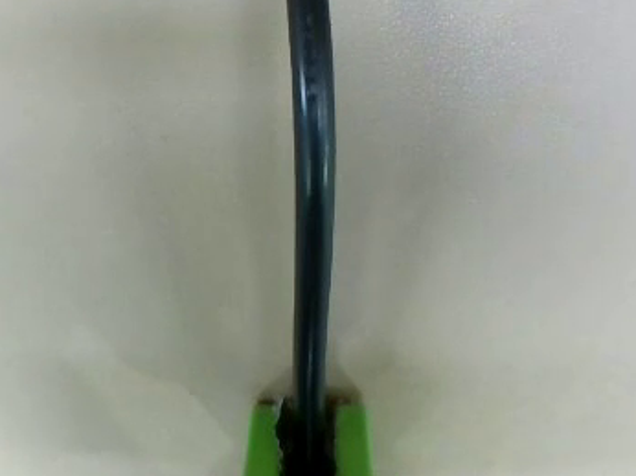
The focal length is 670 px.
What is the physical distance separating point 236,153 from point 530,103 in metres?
0.059

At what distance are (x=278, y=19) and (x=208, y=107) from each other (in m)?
0.022

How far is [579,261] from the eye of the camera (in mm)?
139

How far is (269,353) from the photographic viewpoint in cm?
14.6

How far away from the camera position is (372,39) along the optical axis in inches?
4.77

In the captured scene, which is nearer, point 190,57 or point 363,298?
point 190,57

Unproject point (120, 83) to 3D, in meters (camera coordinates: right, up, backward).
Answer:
(-0.038, 0.030, -0.123)

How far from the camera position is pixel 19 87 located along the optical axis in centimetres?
12.2

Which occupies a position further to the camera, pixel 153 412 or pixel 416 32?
pixel 153 412

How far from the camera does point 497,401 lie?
0.153 m

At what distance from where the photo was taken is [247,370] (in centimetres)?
14.8

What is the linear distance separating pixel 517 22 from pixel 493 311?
0.062m

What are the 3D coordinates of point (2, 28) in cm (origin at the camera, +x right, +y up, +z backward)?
(-6.2, 4.2, -11.7)

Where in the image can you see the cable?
[313,175]

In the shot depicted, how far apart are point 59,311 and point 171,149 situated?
0.047 metres

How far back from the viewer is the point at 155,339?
144 mm

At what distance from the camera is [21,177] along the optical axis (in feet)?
0.424

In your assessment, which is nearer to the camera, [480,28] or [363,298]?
[480,28]
